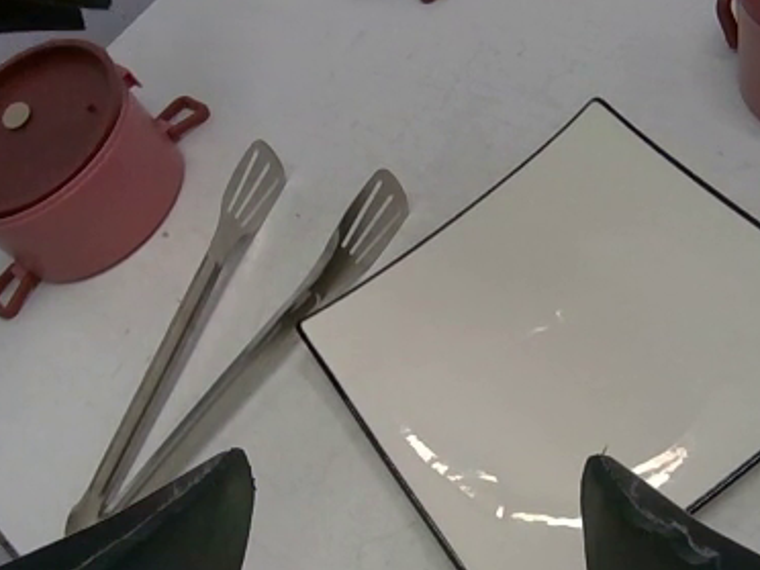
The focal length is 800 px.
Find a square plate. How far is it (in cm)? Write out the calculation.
Pixel: (603, 307)
Endpoints: (405, 487), (756, 220)
Apparent size = √((756 - 405)² + (487 - 220)²) = 441 px
Actual size ≈ 21.4 cm
Depth = focal length · actual size / apparent size = 800 · 21.4 / 441 = 38.8 cm
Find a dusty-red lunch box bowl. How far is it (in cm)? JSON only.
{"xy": [60, 168], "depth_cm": 51.4}
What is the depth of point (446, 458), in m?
0.38
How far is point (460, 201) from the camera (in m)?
0.48
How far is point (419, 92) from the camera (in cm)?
54.3
